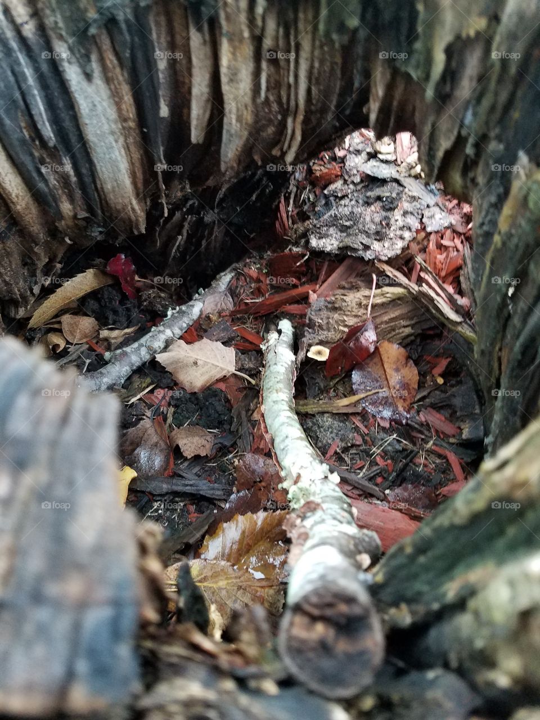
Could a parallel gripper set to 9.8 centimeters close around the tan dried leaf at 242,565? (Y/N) Y.
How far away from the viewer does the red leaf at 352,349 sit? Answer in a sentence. In this image, the depth of the red leaf at 352,349 is roughly 43.7 centimeters.
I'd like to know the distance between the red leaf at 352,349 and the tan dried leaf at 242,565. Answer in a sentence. The segment joining the red leaf at 352,349 and the tan dried leaf at 242,565 has a length of 15.9 centimeters.
